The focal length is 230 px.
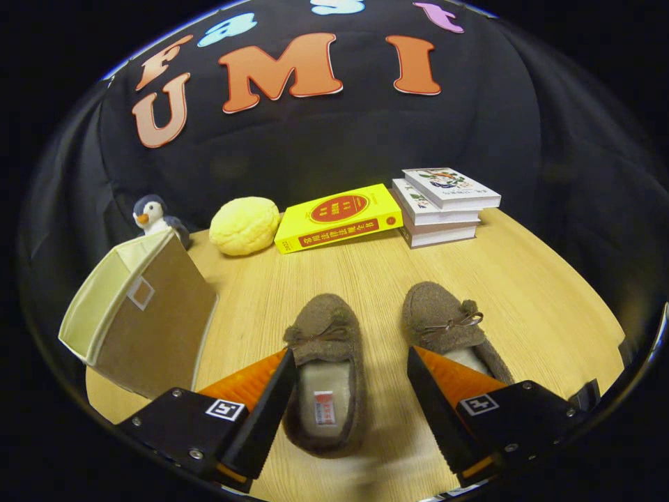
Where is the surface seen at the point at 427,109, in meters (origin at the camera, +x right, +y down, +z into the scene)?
(0.275, -0.510, 0.532)

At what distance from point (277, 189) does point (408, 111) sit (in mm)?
504

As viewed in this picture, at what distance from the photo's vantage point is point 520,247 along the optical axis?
1.195ft

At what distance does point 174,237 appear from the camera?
28.1cm

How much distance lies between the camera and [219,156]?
0.622m

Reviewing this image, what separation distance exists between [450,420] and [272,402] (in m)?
0.082

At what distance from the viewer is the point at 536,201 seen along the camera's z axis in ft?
2.093

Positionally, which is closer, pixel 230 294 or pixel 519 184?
pixel 230 294

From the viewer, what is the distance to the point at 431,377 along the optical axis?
93 millimetres

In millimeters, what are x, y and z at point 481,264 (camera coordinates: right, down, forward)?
(263, 26, 351)

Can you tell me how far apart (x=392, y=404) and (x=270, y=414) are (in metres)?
0.174

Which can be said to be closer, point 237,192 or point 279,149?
point 279,149

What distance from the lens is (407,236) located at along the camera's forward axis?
438mm

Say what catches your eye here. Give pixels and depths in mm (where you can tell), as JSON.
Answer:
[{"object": "storage box", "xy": [142, 317]}, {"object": "yellow book", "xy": [339, 217], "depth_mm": 456}, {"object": "penguin plush", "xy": [154, 216]}, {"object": "yellow bun-shaped toy", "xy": [243, 224], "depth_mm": 437}]

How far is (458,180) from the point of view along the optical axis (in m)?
0.490

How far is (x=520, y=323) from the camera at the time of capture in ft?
0.746

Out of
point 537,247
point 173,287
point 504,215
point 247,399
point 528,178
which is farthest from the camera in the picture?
point 528,178

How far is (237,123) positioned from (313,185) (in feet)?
1.150
